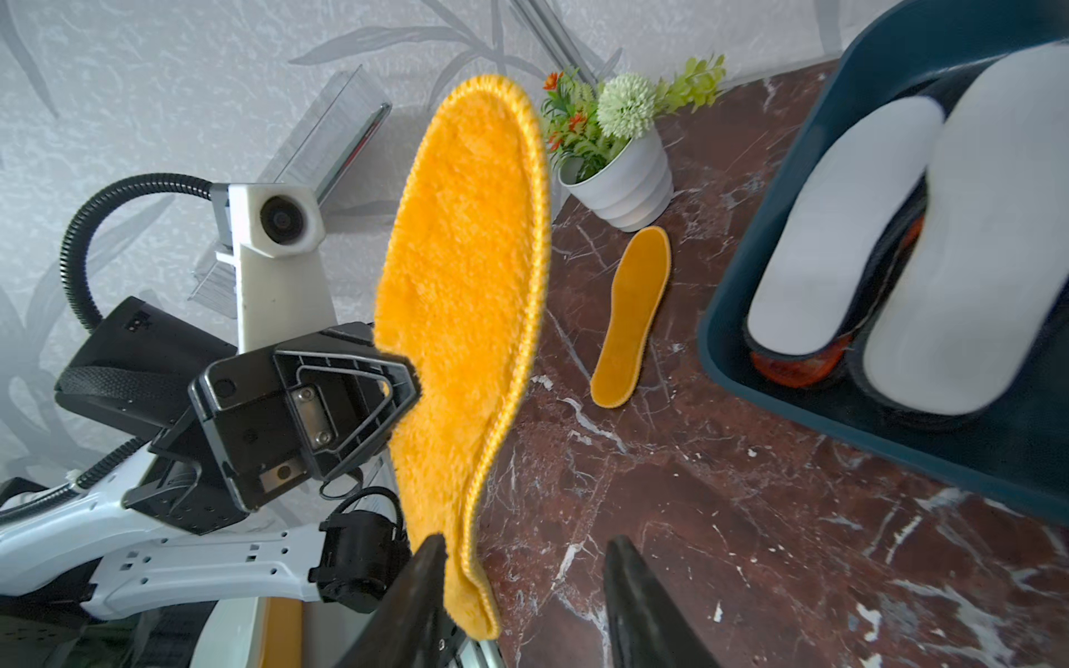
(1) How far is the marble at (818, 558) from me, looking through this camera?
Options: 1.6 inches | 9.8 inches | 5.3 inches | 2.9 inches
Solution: 9.8 inches
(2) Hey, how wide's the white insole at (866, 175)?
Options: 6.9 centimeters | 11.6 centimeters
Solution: 6.9 centimeters
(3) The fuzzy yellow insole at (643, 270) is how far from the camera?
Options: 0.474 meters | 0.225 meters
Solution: 0.474 meters
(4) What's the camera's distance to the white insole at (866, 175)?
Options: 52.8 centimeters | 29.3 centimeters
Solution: 29.3 centimeters
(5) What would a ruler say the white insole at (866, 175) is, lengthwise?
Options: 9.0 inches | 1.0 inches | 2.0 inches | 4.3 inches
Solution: 9.0 inches
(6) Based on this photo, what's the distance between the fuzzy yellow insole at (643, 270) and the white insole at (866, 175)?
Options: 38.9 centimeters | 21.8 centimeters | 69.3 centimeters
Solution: 21.8 centimeters
